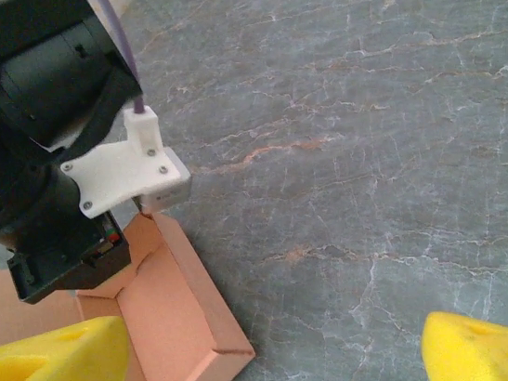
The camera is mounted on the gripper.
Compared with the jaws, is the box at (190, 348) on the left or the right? left
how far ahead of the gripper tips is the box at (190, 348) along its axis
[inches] 5.4
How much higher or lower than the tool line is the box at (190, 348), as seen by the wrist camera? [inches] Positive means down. 6.5
